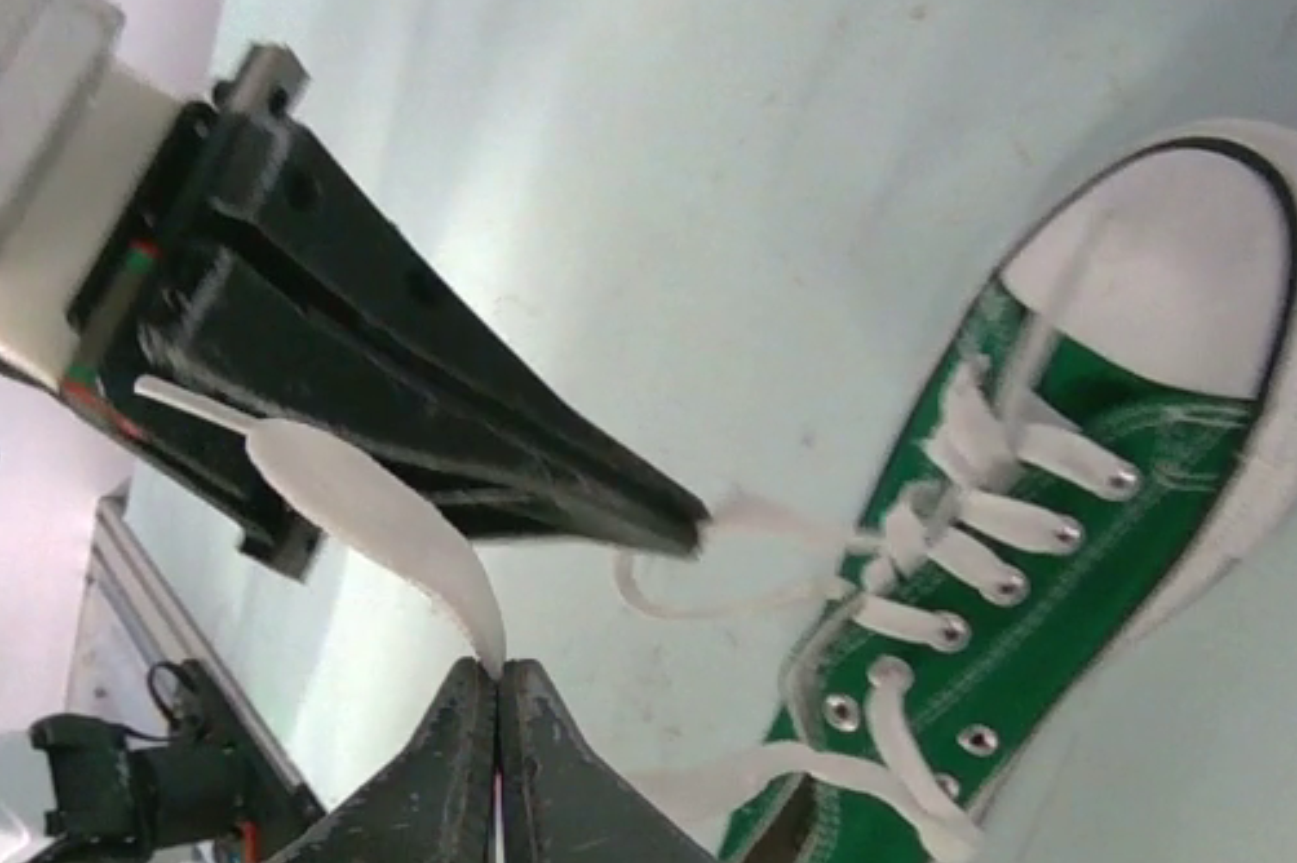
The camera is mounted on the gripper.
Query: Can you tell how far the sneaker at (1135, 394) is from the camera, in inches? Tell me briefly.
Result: The depth of the sneaker at (1135, 394) is 10.0 inches.
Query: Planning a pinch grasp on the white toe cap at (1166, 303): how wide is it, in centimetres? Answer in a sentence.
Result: A grasp on the white toe cap at (1166, 303) requires a jaw opening of about 5.7 centimetres.
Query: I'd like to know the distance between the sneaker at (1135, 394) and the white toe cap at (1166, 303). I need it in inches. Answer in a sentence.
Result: Measured in 3D, the distance from the sneaker at (1135, 394) to the white toe cap at (1166, 303) is 0.8 inches.
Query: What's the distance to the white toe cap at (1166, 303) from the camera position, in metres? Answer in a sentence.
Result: Along the camera's viewing axis, the white toe cap at (1166, 303) is 0.249 metres out.
